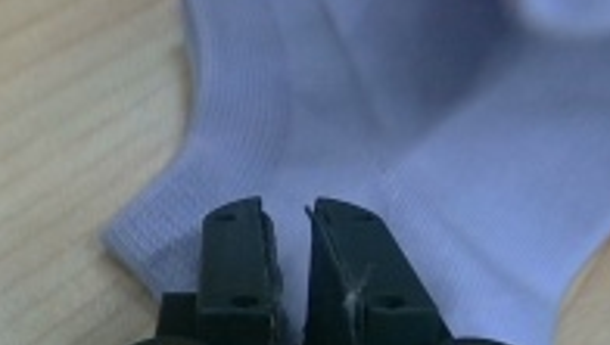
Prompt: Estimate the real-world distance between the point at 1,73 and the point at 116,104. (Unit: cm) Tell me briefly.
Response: It's about 2.4 centimeters.

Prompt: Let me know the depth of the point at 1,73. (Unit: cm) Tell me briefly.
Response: Looks like 13.0 centimeters.

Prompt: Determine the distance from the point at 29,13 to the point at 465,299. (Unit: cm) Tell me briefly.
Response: Roughly 10.3 centimeters in a straight line.

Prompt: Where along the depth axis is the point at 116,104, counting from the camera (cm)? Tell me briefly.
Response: Somewhere near 13.2 centimeters.

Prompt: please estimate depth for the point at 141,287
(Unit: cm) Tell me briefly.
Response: Around 11.1 centimeters.

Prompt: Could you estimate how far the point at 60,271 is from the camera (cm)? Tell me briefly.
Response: About 11.1 centimeters from the camera.

